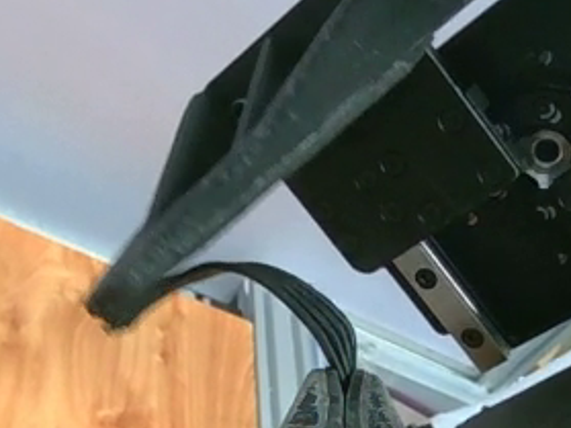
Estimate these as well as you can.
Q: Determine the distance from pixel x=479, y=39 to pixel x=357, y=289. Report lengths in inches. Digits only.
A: 27.0
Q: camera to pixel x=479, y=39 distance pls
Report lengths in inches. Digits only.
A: 7.7
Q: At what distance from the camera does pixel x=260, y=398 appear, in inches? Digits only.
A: 28.6
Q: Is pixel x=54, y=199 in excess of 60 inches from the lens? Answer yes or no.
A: No.
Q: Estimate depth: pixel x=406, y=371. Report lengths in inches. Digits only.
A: 34.2
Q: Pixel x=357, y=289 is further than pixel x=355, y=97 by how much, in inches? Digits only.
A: 28.1
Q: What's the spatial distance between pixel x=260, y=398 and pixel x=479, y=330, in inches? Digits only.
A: 20.8
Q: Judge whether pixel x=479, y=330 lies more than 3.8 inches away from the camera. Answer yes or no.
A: Yes.
